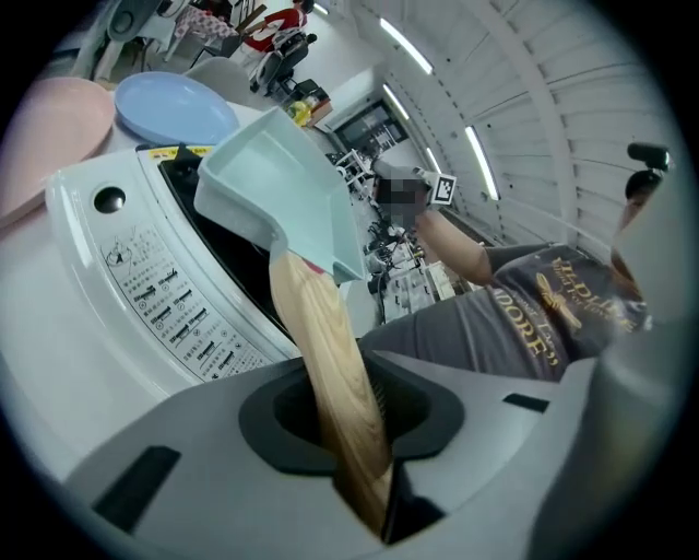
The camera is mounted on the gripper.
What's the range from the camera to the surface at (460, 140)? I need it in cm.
It's 260.0 cm away.
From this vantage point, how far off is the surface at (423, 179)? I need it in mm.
Depth: 285 mm.
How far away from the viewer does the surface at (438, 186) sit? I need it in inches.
Looks like 11.1 in.
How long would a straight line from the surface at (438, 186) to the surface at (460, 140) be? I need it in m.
It comes to 4.335 m.
